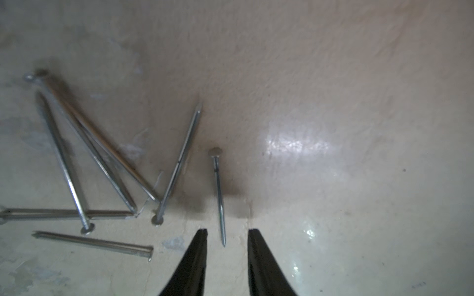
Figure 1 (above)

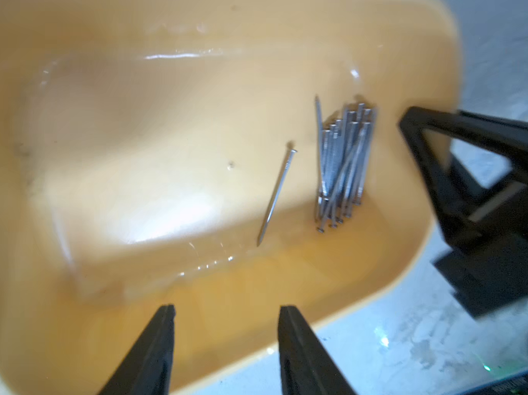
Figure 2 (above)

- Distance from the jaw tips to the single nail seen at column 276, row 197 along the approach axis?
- approximately 11 cm
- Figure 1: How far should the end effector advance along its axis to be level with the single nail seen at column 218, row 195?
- approximately 1 cm
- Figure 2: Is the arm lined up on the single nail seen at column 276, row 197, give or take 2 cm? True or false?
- false
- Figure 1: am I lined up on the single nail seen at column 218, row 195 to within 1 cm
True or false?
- false
